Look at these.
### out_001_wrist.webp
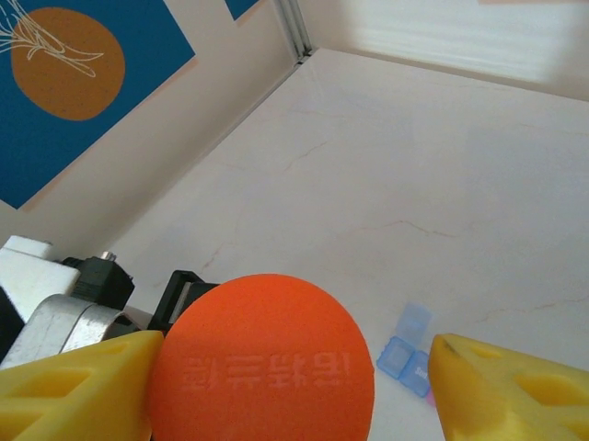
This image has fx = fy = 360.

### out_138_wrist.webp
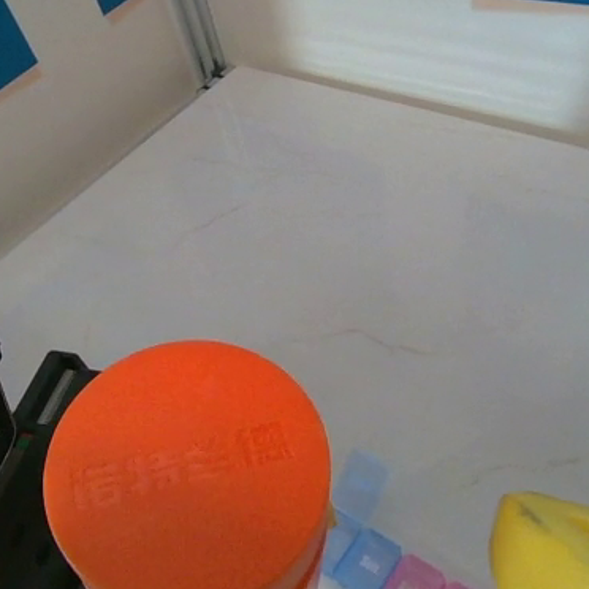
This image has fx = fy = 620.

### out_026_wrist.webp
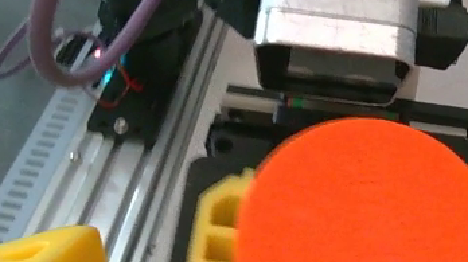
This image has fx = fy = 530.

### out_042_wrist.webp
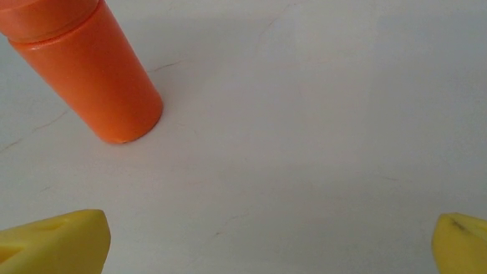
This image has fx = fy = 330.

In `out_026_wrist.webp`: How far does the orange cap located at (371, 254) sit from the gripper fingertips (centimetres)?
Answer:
0.9cm
